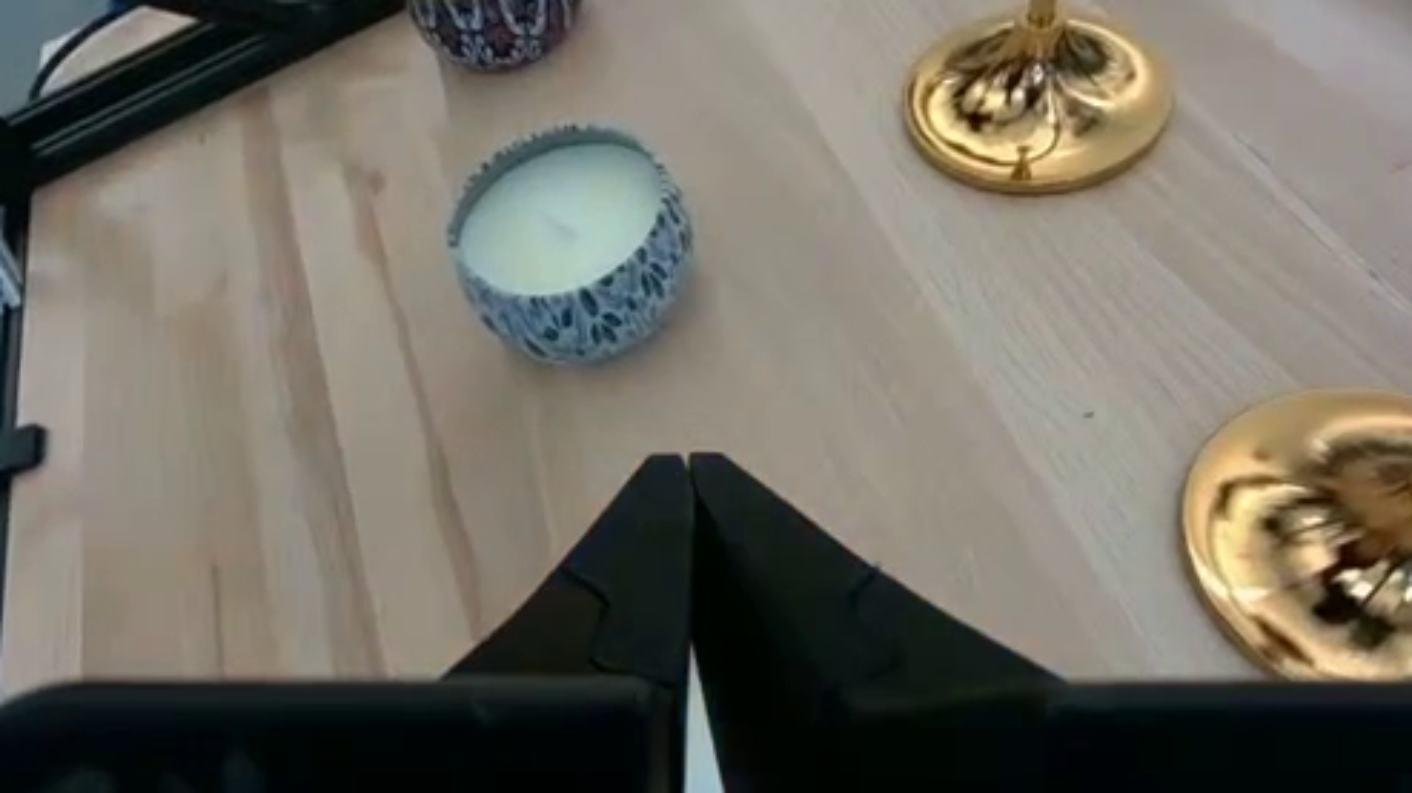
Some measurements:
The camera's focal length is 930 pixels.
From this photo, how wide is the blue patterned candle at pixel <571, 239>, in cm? 5.8 centimeters
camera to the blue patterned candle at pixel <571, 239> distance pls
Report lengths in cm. 23.4 centimeters
